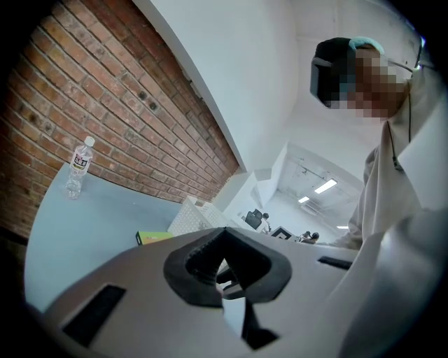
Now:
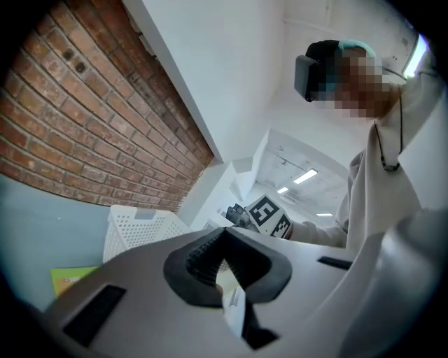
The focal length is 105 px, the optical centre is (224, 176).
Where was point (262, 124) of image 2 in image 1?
[280, 139]
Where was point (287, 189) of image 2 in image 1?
[308, 198]
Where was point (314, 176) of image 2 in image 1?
[334, 186]
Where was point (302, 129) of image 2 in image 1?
[317, 142]
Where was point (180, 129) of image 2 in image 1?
[217, 147]
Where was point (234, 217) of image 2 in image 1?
[253, 222]
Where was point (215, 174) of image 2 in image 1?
[239, 181]
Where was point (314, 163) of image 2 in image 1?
[334, 173]
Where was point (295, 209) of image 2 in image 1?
[315, 220]
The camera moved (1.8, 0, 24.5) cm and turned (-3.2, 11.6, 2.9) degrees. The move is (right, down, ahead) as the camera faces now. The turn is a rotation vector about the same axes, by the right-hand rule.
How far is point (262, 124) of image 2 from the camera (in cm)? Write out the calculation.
In image 1: (280, 139)
Lens distortion: too large to triangulate
Depth by eye ≈ 111.8 cm
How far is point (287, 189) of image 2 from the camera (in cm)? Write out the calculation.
In image 1: (308, 198)
Lens distortion: too large to triangulate
Depth by eye ≈ 479.6 cm
